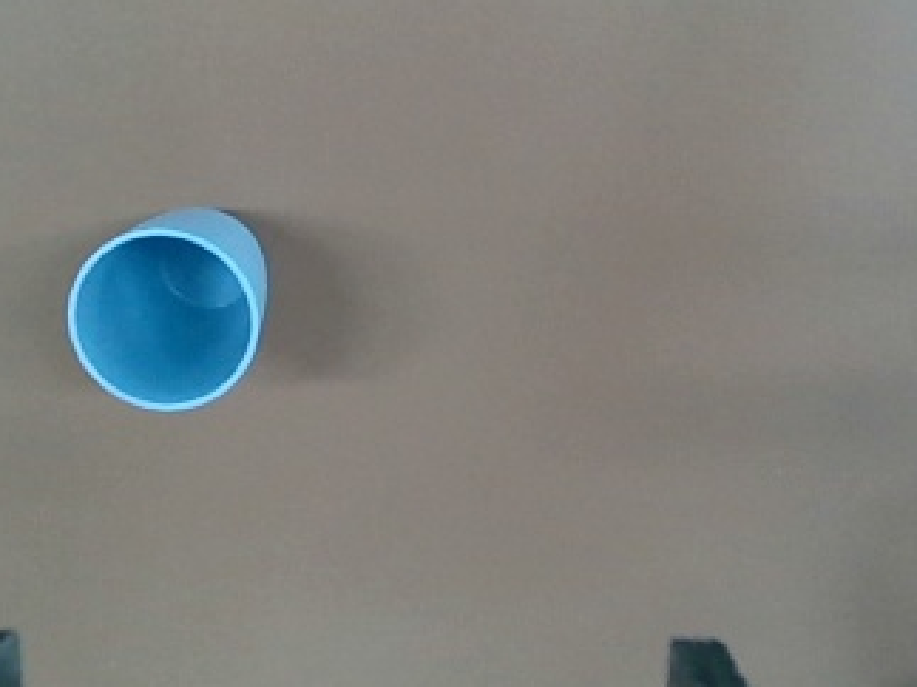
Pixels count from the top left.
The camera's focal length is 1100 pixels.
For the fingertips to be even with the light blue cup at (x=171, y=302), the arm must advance 39.0 centimeters.
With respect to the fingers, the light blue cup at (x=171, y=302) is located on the left.
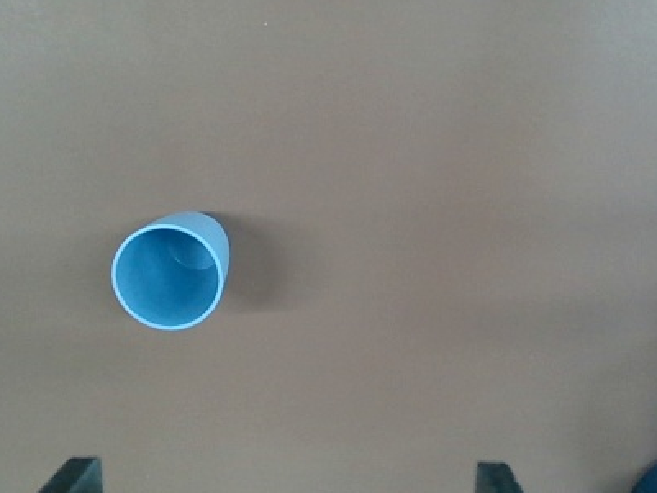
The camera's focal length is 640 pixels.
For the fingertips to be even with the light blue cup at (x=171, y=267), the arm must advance 38.1 centimeters.
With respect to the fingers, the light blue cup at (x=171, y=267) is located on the left.
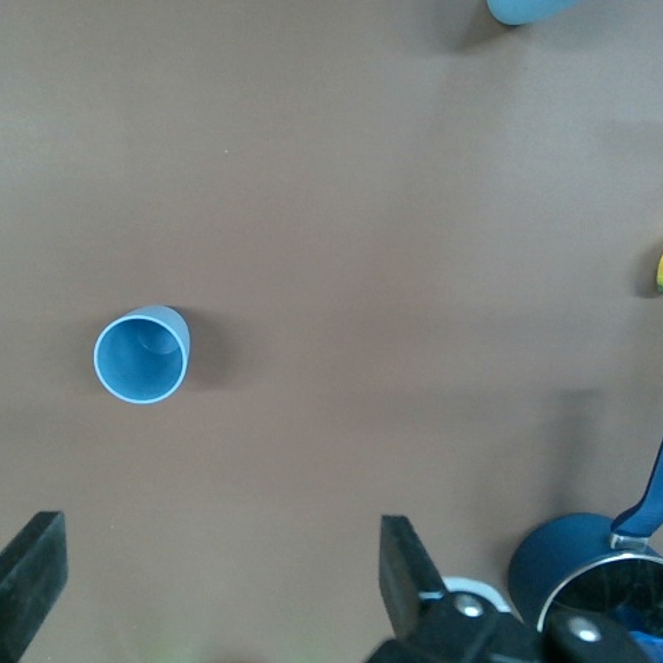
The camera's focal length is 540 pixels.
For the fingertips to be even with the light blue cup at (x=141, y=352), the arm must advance 38.8 centimeters.
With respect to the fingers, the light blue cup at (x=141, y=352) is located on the left.
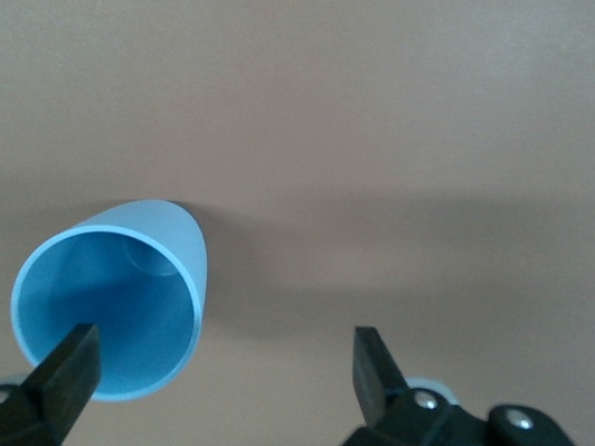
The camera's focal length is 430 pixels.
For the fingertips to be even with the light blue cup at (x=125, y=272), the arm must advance 10.9 centimeters.
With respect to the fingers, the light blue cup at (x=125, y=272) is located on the left.
